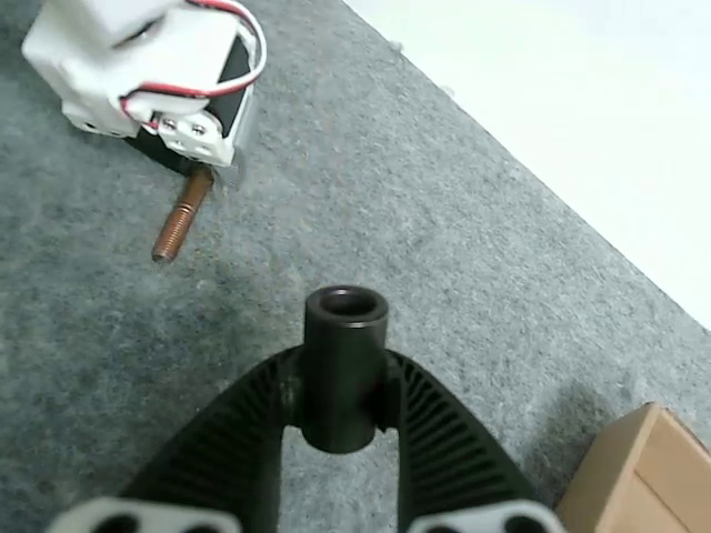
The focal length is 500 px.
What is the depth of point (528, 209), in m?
0.40
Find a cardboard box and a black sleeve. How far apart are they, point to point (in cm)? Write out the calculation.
Cardboard box: pixel (646, 472), depth ≈ 26.9 cm
Black sleeve: pixel (343, 364), depth ≈ 11.4 cm
Offset across the image ≈ 17.8 cm
Depth offset = 26.9 − 11.4 = 15.5 cm
Total distance = √(offset across the image² + depth offset²) = √(17.8² + 15.5²) = 23.6 cm
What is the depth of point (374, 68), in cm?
41.8
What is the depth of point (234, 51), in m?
0.17
